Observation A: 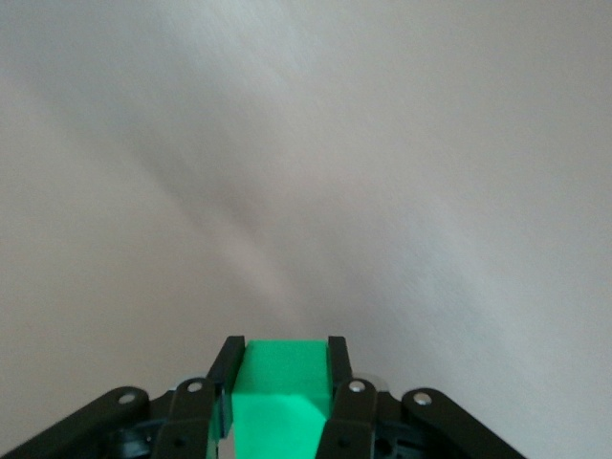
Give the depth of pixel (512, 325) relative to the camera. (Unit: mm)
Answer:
278 millimeters
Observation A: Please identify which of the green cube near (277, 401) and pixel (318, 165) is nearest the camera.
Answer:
the green cube near (277, 401)
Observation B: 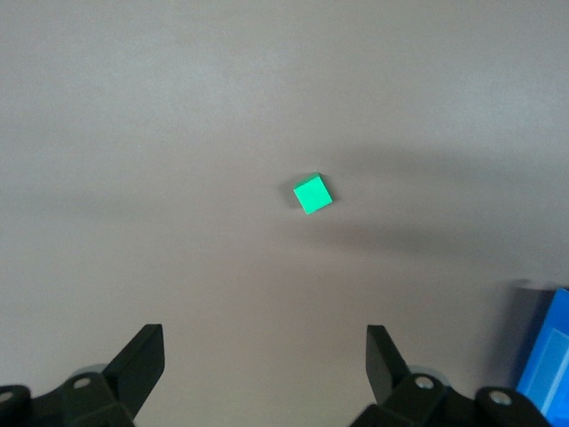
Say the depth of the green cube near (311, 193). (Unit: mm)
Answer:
401 millimeters
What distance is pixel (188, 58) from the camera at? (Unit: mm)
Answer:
395 millimeters
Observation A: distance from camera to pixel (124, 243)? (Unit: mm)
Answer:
266 millimeters
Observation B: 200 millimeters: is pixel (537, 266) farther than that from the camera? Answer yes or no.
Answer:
yes
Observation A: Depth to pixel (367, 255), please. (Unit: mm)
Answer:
267 millimeters
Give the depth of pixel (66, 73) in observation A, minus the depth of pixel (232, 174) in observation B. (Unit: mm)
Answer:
-182 millimeters
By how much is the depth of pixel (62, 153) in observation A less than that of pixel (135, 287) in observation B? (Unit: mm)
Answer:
219 millimeters
